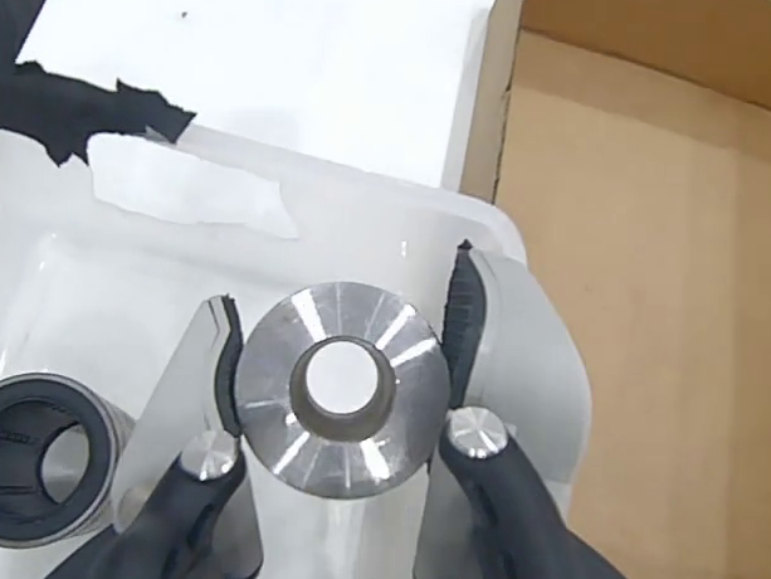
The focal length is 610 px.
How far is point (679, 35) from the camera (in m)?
0.327
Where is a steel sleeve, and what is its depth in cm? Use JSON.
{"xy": [341, 408], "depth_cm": 10.9}
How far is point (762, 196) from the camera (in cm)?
34.2
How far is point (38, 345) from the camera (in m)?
0.254
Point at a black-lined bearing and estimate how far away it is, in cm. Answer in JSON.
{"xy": [22, 467], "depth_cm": 19.7}
